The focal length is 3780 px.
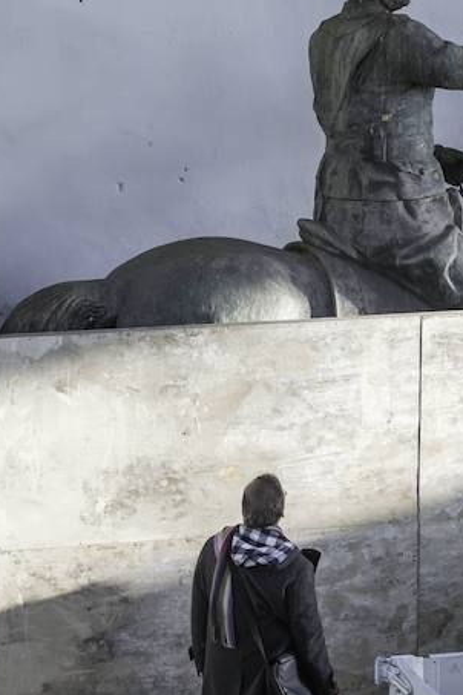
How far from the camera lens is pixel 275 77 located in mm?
16787

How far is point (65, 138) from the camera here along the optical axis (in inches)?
639

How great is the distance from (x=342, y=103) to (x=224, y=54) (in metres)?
2.73

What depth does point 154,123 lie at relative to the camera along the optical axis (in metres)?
16.5

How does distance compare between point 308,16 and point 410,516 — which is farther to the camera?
point 308,16

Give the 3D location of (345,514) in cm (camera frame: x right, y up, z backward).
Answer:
(42, -61, -1387)

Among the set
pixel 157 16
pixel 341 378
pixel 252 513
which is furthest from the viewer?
pixel 157 16

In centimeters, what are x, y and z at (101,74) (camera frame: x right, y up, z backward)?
(-56, 117, -1624)

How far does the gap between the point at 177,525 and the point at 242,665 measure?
1.83 m

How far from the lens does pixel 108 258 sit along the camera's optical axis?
54.4ft

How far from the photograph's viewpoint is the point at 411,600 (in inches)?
559

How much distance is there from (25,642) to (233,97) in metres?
4.00

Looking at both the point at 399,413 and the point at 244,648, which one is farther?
the point at 399,413

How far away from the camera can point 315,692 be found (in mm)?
11701

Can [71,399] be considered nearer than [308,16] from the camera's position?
Yes

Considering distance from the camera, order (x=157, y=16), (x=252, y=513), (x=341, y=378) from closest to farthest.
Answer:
1. (x=252, y=513)
2. (x=341, y=378)
3. (x=157, y=16)

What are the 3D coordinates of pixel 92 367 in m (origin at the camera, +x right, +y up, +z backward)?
(-0.48, -0.07, -13.09)

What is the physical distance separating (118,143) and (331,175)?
2373 mm

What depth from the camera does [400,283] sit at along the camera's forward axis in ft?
46.7

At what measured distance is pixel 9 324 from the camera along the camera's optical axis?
13931mm

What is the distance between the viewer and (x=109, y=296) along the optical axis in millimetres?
13850

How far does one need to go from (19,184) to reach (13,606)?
3160 millimetres

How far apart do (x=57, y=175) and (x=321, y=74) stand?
8.18 feet
